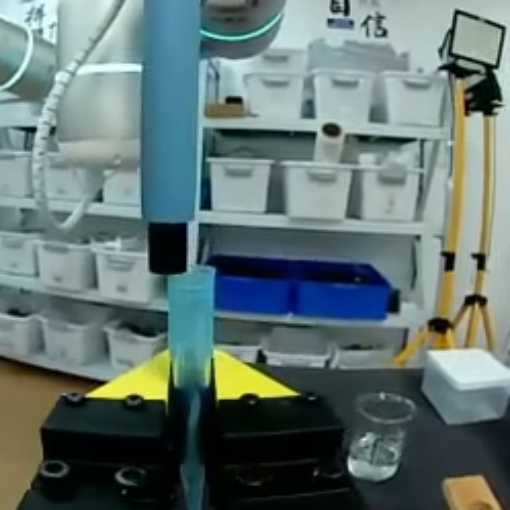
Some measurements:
**Does a 0.4 m opening suffice to grasp the white box located at column 238, row 181 across its width?
Options: Yes | No**
Yes

